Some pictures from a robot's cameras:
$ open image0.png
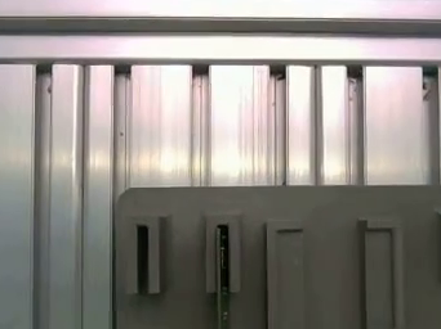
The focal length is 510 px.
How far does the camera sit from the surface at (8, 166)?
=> About 10.3in.
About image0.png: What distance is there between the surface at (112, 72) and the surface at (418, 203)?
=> It comes to 6.6in.
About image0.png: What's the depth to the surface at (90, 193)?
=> Estimated at 10.2in.
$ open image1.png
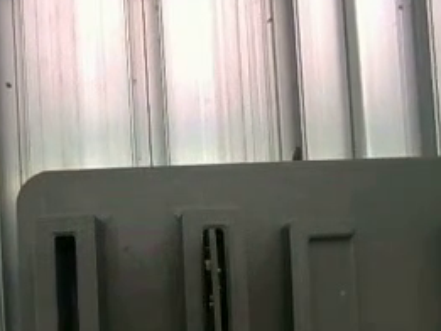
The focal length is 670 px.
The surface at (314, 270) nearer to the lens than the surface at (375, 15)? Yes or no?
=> yes
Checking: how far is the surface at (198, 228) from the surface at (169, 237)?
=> Close to 0.5in.
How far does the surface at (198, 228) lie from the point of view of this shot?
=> Close to 6.7in.
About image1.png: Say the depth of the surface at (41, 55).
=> 7.7in from the camera.
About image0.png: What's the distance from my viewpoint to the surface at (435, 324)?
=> It's 9.6in away.
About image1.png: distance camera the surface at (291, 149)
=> Depth: 7.8in.
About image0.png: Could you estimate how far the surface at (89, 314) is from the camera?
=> Roughly 9.9in from the viewpoint.
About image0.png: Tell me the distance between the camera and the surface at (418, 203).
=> Looks like 9.9in.
